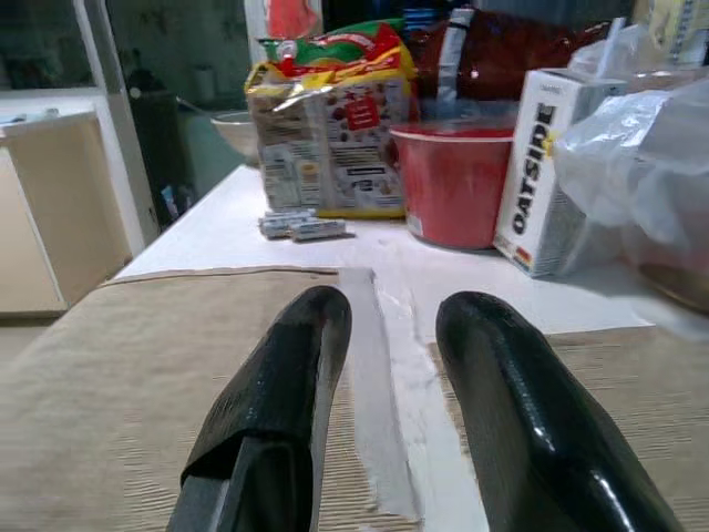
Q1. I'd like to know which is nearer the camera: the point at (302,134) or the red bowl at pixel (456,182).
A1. the red bowl at pixel (456,182)

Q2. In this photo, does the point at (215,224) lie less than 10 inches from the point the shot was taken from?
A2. nope

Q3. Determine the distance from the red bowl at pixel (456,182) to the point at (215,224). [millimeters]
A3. ~240 millimeters

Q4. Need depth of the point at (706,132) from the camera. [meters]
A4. ~0.210 meters

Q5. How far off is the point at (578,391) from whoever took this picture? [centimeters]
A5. ~6.6 centimeters

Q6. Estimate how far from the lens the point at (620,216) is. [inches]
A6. ~8.8 inches

